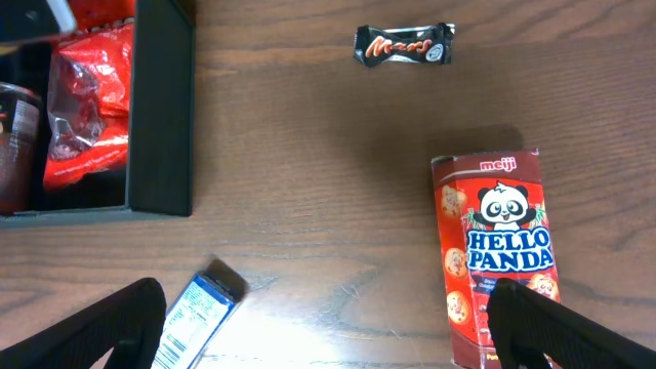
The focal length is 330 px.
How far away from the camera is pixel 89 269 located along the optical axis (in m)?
0.278

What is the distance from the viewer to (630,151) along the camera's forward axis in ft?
0.866

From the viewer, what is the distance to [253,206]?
0.278m

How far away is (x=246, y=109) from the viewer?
0.961 feet

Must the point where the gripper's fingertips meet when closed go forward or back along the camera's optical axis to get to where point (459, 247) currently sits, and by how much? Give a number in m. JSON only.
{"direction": "forward", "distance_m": 0.130}

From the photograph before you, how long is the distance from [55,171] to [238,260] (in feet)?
0.515

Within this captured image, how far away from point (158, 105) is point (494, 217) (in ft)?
0.806

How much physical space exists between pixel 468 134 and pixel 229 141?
20.3 cm

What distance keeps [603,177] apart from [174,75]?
0.351 m

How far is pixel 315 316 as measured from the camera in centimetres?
25.9

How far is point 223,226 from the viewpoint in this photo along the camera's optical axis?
10.88 inches

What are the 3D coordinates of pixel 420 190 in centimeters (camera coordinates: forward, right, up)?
(27.0, 7.8, -0.6)

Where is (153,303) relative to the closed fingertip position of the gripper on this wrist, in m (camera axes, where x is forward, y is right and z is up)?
(-0.003, -0.048, 0.001)

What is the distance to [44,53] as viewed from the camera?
10.91 inches

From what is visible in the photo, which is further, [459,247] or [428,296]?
[428,296]

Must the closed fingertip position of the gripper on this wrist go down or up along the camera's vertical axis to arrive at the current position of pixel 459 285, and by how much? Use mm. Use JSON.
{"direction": "down", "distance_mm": 35}

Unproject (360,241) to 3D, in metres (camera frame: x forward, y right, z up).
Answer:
(0.267, 0.028, -0.047)

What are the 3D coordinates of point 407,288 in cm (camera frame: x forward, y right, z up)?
(25.8, 6.4, -8.2)

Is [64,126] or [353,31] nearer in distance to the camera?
[64,126]

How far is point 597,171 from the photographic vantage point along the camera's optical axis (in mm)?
263

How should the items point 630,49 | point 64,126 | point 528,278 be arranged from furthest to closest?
point 630,49 > point 64,126 > point 528,278

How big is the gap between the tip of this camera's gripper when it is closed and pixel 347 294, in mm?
175

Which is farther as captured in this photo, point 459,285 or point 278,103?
point 278,103

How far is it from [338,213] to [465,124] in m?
0.130

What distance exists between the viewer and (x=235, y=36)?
306 mm

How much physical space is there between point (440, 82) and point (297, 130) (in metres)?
0.129

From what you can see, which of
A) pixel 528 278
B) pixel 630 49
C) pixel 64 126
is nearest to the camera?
pixel 528 278
